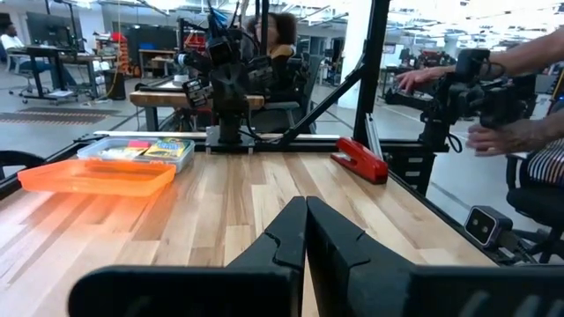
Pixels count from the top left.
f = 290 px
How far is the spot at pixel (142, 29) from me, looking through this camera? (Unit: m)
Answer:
4.94 m
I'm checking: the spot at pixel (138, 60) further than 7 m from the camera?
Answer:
No
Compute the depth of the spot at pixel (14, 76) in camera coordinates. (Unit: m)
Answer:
5.16 m
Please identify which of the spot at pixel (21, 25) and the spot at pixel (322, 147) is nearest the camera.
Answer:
The spot at pixel (322, 147)
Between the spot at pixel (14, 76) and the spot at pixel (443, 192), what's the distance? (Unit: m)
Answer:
7.13 m
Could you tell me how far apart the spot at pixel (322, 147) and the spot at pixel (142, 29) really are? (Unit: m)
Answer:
5.37 m
